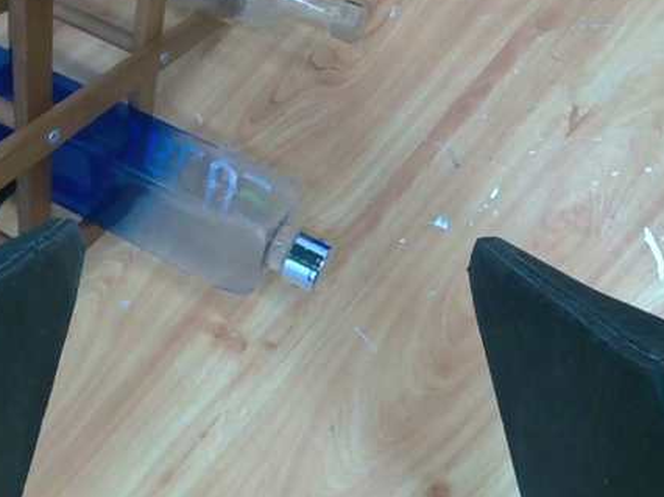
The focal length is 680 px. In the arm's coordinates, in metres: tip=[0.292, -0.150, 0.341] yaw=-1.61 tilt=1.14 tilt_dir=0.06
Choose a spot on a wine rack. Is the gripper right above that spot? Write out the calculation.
Wine rack: pixel (28, 13)
Where the gripper would land: (376, 304)
Gap right in the picture ≈ -0.142 m
Gap up in the picture ≈ 0.120 m
Picture right, in the arm's axes = (cos(yaw), sin(yaw)) = (cos(-1.61), sin(-1.61)) = (-0.039, -0.999)
Picture up, in the arm's axes = (-sin(yaw), cos(yaw)) = (0.999, -0.039)
Move = gap right · picture right + gap up · picture up = -0.142 · (-0.039, -0.999) + 0.120 · (0.999, -0.039) = (0.125, 0.137) m
Goal = tip + move = (0.292, -0.150) + (0.125, 0.137) = (0.417, -0.013) m
Distance to move = √(0.125² + 0.137²) = 0.185 m
Lined up (within 0.02 m)? 0.185 ≥ 0.02, so no
